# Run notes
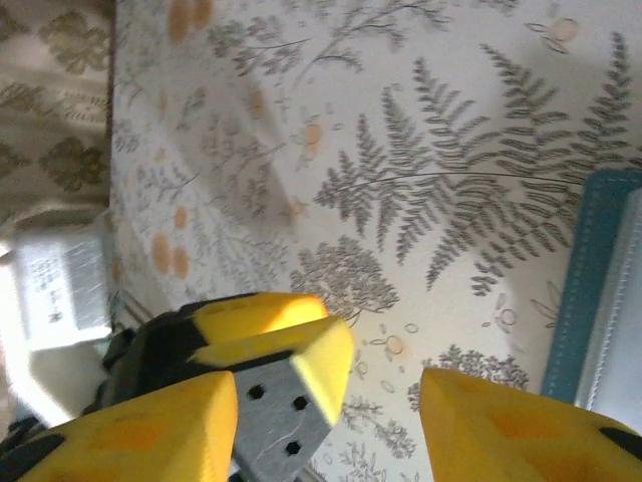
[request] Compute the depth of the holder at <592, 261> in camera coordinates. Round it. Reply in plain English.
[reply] The depth of the holder at <592, 261> is 5 inches.
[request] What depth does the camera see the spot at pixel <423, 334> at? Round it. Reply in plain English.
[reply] The spot at pixel <423, 334> sits 7 inches from the camera.
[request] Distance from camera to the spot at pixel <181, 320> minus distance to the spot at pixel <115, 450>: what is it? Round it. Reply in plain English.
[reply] The spot at pixel <181, 320> is more remote from the camera than the spot at pixel <115, 450> by 5 inches.
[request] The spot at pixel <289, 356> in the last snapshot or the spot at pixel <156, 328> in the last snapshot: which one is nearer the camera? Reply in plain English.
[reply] When the spot at pixel <289, 356> in the last snapshot and the spot at pixel <156, 328> in the last snapshot are compared by distance to the camera, the closer is the spot at pixel <289, 356> in the last snapshot.
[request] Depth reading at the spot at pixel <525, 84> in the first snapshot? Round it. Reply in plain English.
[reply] The distance from the camera to the spot at pixel <525, 84> in the first snapshot is 6 inches.
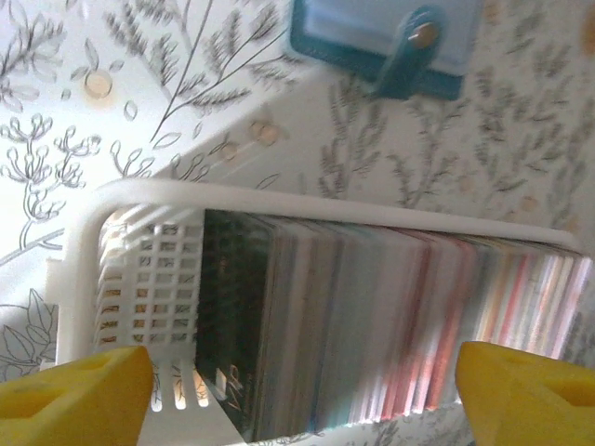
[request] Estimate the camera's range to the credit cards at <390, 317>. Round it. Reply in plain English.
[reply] The estimated depth of the credit cards at <390, 317> from the camera is 6 inches.
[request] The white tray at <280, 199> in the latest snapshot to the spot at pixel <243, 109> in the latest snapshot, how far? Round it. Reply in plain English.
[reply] The distance of the white tray at <280, 199> in the latest snapshot from the spot at pixel <243, 109> in the latest snapshot is about 2 inches.
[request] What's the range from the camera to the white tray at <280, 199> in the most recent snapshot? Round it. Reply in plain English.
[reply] The distance from the camera to the white tray at <280, 199> in the most recent snapshot is 5 inches.
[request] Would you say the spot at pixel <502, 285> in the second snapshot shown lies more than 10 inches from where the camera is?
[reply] No
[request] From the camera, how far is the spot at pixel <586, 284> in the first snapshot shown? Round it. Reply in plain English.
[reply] The camera is separated from the spot at pixel <586, 284> in the first snapshot shown by 5 inches.
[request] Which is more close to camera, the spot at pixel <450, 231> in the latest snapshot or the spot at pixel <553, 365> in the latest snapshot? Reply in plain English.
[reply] Of the spot at pixel <553, 365> in the latest snapshot and the spot at pixel <450, 231> in the latest snapshot, the one nearer the lens is the spot at pixel <553, 365> in the latest snapshot.
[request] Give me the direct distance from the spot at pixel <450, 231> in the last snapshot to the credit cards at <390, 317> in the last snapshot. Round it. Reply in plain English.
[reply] distance from the spot at pixel <450, 231> in the last snapshot to the credit cards at <390, 317> in the last snapshot is roughly 2 inches
